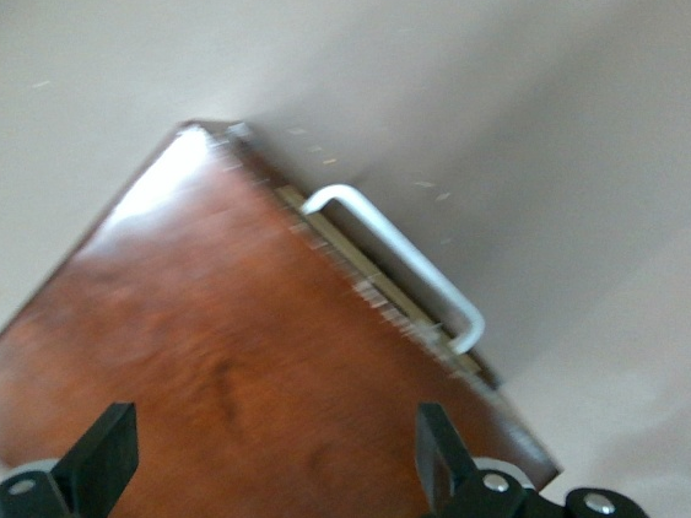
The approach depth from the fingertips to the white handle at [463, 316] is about 35.5 centimeters.
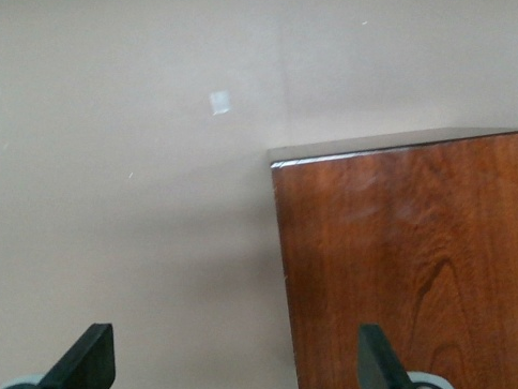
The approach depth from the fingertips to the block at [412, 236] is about 23.0 centimeters.
